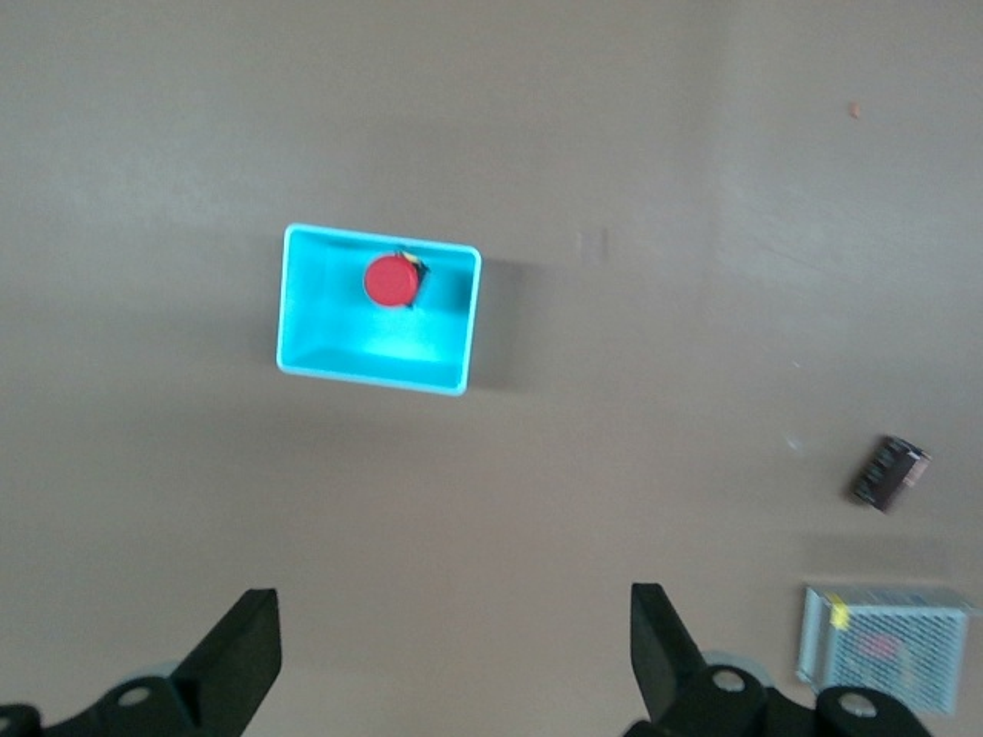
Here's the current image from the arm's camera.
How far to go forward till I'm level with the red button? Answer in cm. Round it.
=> 27 cm
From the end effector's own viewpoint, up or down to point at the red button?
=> Up
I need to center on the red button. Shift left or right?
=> Left
